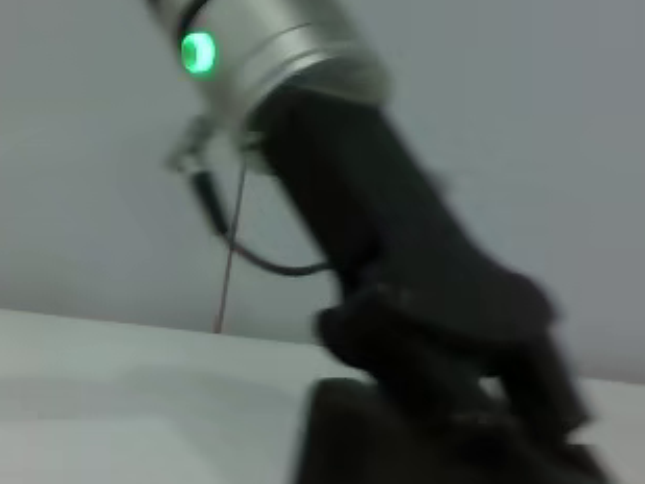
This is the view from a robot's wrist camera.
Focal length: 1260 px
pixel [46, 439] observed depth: 55 cm
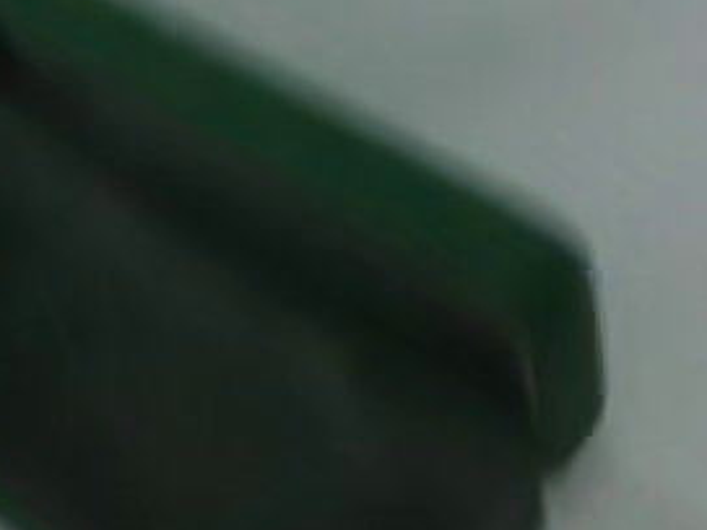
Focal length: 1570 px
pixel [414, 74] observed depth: 38 cm
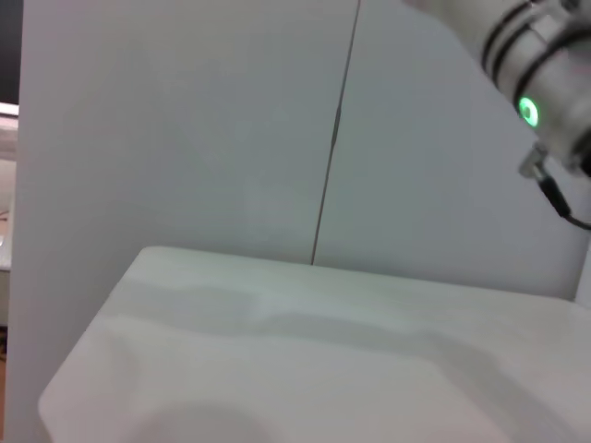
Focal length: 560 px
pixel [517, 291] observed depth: 79 cm
